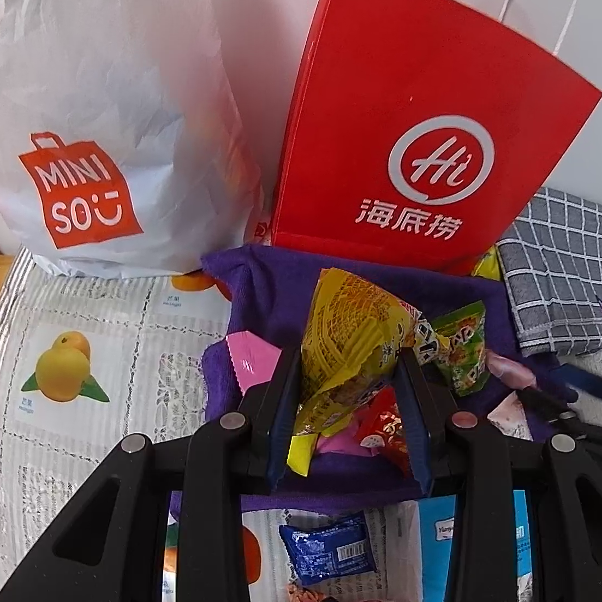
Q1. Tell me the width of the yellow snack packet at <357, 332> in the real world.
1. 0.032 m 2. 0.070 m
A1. 1

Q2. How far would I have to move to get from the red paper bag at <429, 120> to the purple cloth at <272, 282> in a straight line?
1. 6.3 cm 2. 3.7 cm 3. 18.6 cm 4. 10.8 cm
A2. 3

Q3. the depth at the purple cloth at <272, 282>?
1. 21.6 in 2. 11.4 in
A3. 2

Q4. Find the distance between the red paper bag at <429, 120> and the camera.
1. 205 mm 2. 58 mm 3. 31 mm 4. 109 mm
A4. 1

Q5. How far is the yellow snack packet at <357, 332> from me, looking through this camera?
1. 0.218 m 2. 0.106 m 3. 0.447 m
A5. 2

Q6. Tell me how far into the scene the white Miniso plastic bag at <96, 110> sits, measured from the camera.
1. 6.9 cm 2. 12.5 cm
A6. 2

